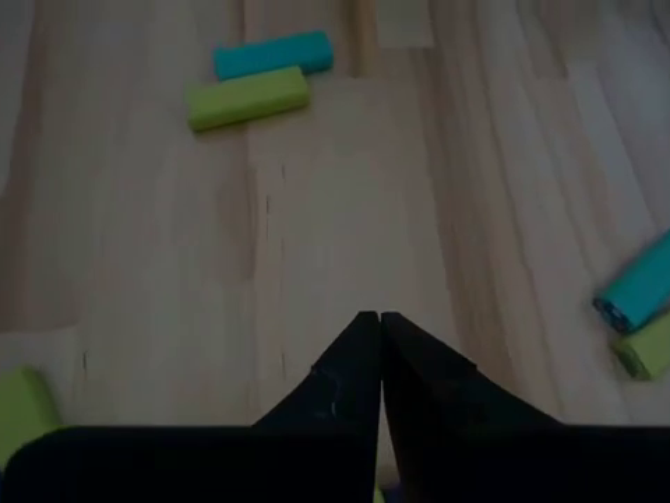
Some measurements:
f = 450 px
Input: please estimate depth for point x=432, y=235
Output: 10.8 in
Input: Find the depth of point x=151, y=90.
Output: 11.5 in
Input: Give the 3D distance separating point x=432, y=235 and point x=370, y=414.
Output: 8.7 in
Input: Where along the depth axis is point x=341, y=130, counting from the camera?
Output: 11.6 in
Input: distance camera point x=370, y=414
Output: 2.4 in
Input: Tell me how far into the scene point x=542, y=285 sits, measured from the camera.
Output: 10.5 in
Input: Give me the range from the camera to point x=535, y=312.
Output: 10.3 in
